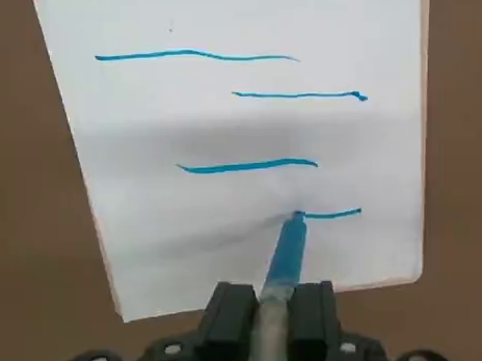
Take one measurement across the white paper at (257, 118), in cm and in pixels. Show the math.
Actual size ≈ 21.9 cm
Opposite edges: (69, 121), (420, 117)
Size in the image = √((420 - 69)² + (121 - 117)²) = 351 px
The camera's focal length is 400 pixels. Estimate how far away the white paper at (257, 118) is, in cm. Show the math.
Depth = focal length · actual size / size in the image = 400 · 21.9 / 351 = 25.0 cm
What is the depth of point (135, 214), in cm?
26.0
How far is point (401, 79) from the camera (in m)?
0.26
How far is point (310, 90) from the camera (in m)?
0.25
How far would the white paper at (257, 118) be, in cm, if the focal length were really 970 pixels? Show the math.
Depth = focal length · actual size / size in the image = 970 · 21.9 / 351 = 60.5 cm
